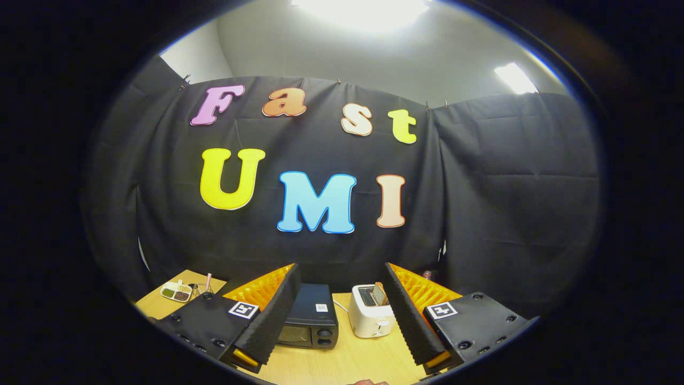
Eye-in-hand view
Is the dark toaster oven at column 310, row 318 nearer to the camera than point column 302, row 130, or the other way round? Answer: The dark toaster oven at column 310, row 318, I think.
Which is the closer of the two, point column 212, row 187 or point column 330, row 322? Answer: It's point column 330, row 322.
Tell me the distance between the dark toaster oven at column 310, row 318 and point column 330, row 322. (Unit: millimetres) Answer: Somewhere around 51 mm.
If I'm looking through this camera, how far away is point column 433, row 133? (Unit: millimetres) Answer: 804 mm, roughly.
Depth of point column 331, row 229 from the viewer? (Unit: millimetres) Answer: 669 mm.
From where this photo was taken, how far away is point column 280, row 249? (Unit: millimetres) Answer: It's roughly 612 mm from the lens.
